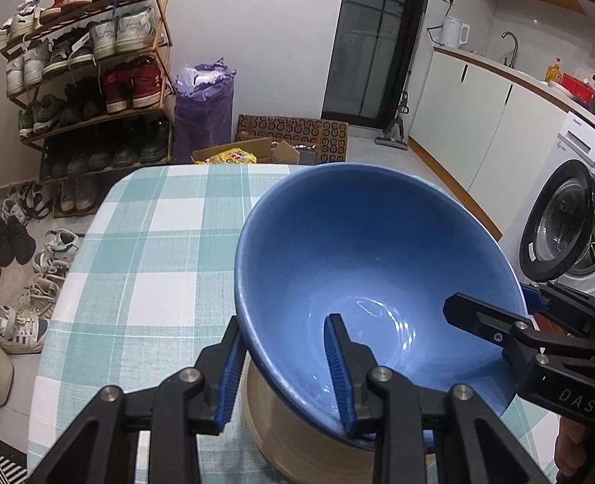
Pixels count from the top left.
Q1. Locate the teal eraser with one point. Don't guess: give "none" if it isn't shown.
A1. none

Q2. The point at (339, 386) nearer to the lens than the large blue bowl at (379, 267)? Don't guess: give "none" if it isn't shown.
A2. yep

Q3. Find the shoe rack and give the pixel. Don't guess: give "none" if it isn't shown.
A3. (97, 87)

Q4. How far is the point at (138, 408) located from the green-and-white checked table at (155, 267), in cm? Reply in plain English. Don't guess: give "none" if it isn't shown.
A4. The green-and-white checked table at (155, 267) lies at a distance from the point at (138, 408) of about 27.5 cm.

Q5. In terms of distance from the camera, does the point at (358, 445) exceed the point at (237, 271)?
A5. nope

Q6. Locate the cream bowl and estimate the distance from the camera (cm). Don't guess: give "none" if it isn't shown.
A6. (301, 456), 16.7 cm

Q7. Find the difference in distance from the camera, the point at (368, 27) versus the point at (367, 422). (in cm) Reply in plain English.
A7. The offset in depth of the point at (368, 27) relative to the point at (367, 422) is 131.1 cm.

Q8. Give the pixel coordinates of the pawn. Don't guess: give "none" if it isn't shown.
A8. none

